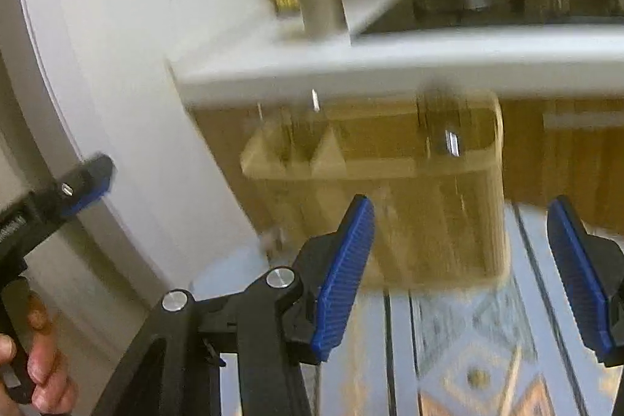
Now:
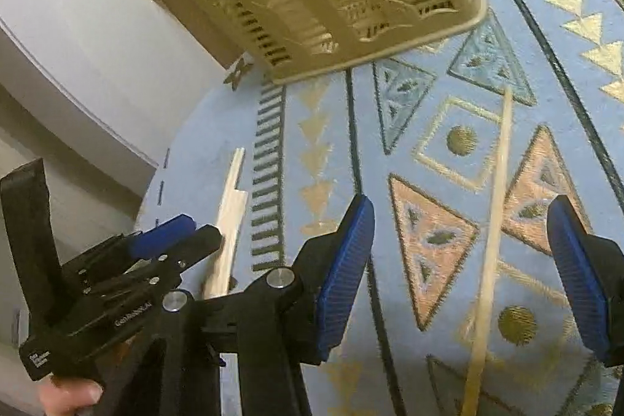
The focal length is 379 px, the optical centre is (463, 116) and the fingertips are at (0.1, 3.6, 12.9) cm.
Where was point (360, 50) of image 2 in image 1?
[400, 278]
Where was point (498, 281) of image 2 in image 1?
out of view
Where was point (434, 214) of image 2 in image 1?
out of view
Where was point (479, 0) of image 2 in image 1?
[505, 262]
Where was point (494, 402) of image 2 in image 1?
out of view
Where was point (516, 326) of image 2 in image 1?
out of view
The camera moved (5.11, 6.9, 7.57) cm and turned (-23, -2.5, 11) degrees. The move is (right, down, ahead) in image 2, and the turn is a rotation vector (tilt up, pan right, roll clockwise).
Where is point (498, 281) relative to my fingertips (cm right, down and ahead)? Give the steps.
Same point in image 1: out of view, so can't triangulate
Depth by eye: about 16.6 cm
Right of the camera: about 1.7 cm
Down from the camera: about 7.8 cm
Offset = (right, down, depth) - fingertips = (1.7, 7.8, 16.6) - (0.1, 3.6, 12.9) = (1.6, 4.2, 3.7) cm
Between the fingers? no
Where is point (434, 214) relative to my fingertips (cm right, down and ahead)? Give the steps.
Same point in image 1: out of view, so can't triangulate
Depth by eye: about 19.3 cm
Right of the camera = (x - centre x) * depth / focal length = (434 - 463) * 19.3 / 379 = -1.5 cm
Down from the camera = (y - centre y) * depth / focal length = (214 - 116) * 19.3 / 379 = 5.0 cm
Offset = (right, down, depth) - fingertips = (-1.5, 5.0, 19.3) - (0.1, 3.6, 12.9) = (-1.6, 1.4, 6.4) cm
Between the fingers? no
